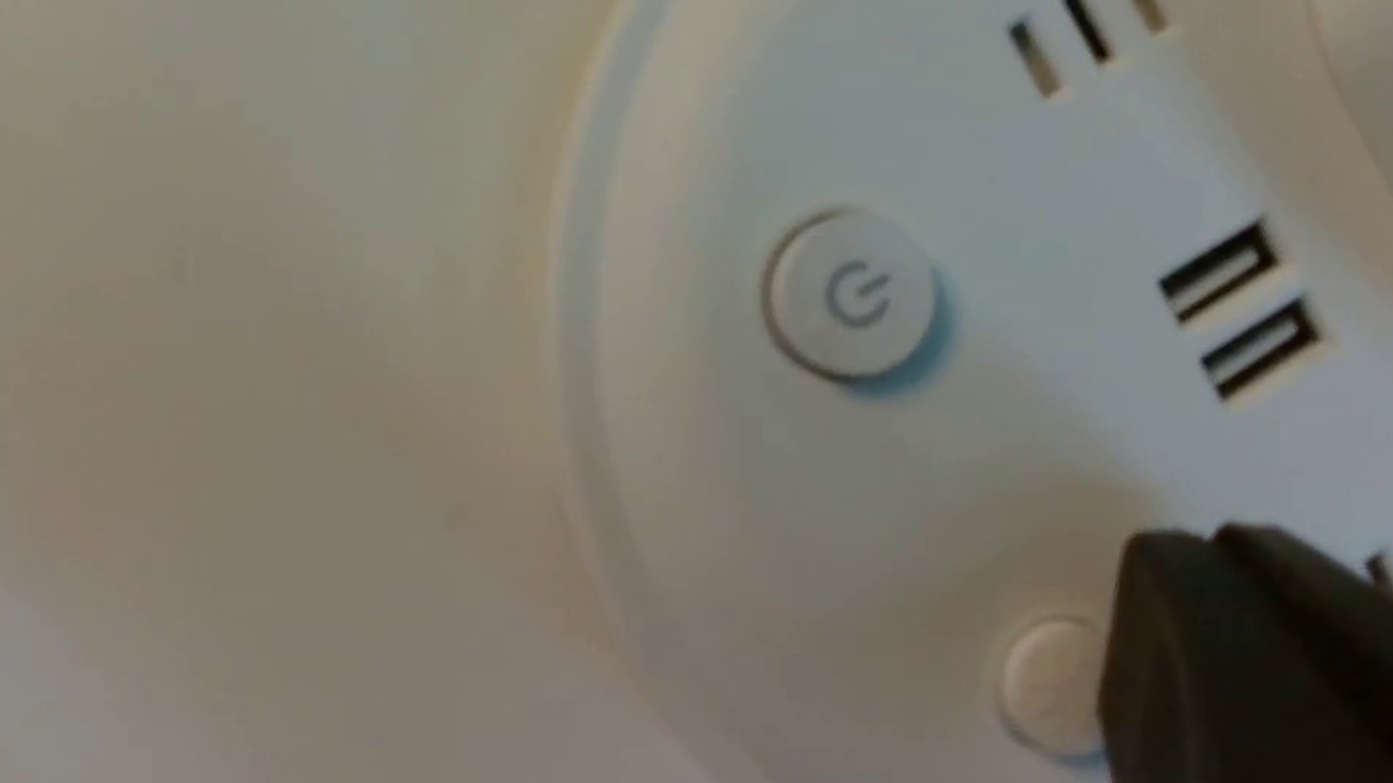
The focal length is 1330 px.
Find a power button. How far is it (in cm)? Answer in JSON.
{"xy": [851, 297], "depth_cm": 11.6}
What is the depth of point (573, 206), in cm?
11.9
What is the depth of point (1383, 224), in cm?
12.7
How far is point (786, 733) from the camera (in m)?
0.12
